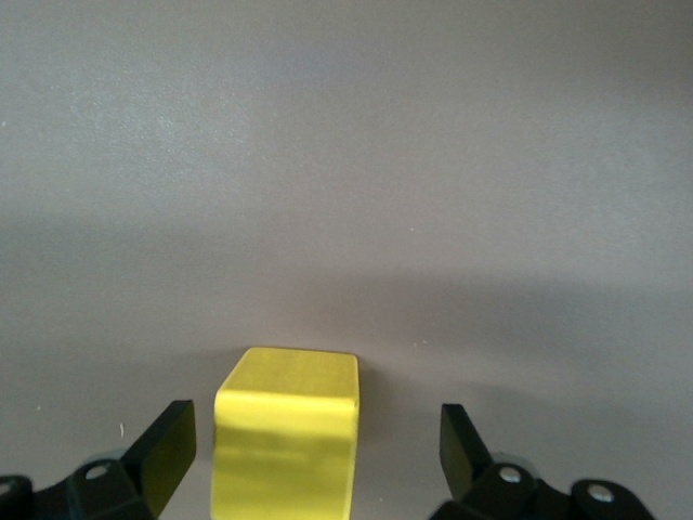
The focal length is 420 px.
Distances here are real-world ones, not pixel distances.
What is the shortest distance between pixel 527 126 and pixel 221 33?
13.5cm

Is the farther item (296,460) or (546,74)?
(546,74)

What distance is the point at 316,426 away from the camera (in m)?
0.14

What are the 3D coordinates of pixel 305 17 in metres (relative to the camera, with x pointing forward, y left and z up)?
(0.174, 0.018, 0.102)

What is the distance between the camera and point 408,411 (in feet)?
0.63

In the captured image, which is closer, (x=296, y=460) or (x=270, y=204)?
(x=296, y=460)

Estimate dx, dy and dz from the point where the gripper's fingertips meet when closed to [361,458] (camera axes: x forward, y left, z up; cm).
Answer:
(3.2, -1.6, -3.3)

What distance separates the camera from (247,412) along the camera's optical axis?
5.53 inches

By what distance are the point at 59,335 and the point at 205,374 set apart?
0.227ft

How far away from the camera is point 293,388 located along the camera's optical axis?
150 millimetres

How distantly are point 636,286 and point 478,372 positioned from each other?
3.15 inches

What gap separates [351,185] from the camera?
0.18m

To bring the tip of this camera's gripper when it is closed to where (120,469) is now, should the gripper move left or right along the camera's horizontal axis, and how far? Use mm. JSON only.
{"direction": "left", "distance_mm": 49}

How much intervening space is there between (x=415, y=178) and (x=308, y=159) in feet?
0.15

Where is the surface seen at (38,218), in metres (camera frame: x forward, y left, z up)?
(0.184, 0.138, 0.019)

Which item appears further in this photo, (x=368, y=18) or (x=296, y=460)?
(x=368, y=18)

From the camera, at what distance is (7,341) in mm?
190

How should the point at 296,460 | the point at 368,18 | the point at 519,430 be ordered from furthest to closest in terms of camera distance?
1. the point at 519,430
2. the point at 368,18
3. the point at 296,460

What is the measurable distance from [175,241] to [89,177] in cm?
4.7

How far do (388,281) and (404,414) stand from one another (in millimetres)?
63

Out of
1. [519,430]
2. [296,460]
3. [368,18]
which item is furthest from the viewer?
[519,430]

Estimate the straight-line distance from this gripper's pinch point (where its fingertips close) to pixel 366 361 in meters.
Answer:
0.04

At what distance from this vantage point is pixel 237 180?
0.18 meters

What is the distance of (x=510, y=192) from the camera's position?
0.594 ft

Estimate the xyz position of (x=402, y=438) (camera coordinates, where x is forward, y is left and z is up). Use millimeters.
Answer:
(195, -25, -82)

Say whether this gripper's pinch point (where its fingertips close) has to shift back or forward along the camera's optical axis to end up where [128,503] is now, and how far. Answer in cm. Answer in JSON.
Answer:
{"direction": "back", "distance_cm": 7.4}

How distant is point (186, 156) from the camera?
180mm
